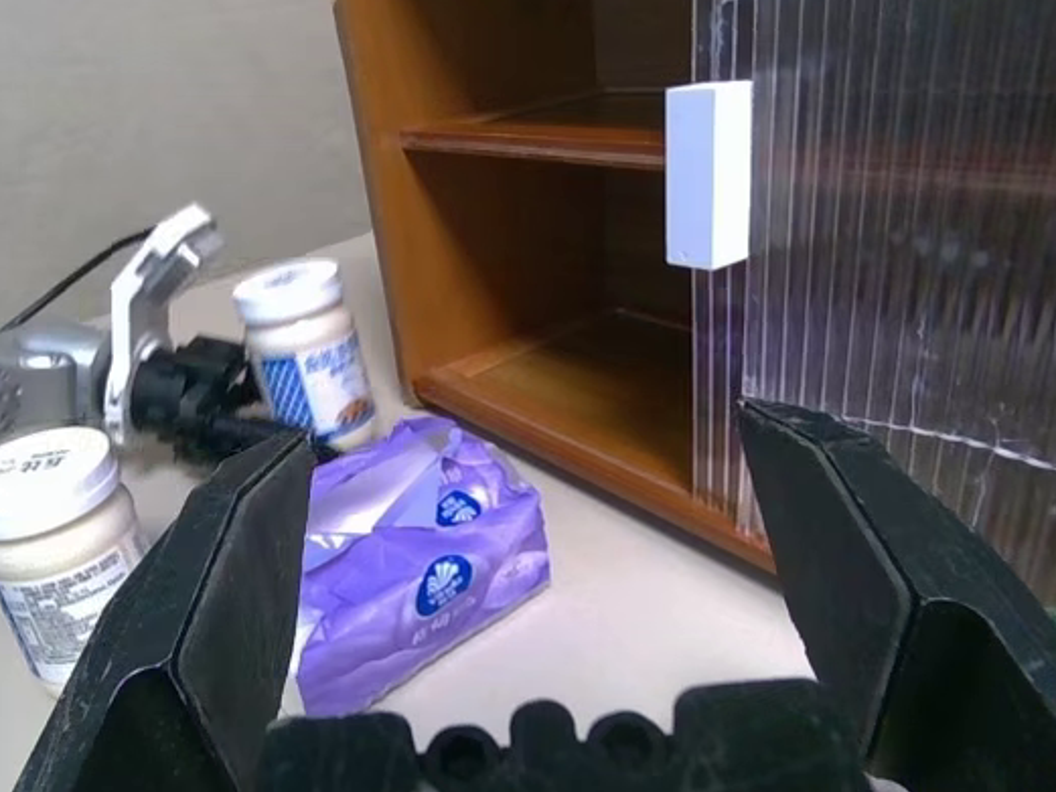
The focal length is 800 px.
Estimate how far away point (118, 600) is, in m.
0.073
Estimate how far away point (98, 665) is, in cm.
6.7
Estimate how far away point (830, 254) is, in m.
0.257
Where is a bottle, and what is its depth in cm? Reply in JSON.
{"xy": [303, 341], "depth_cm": 40.7}
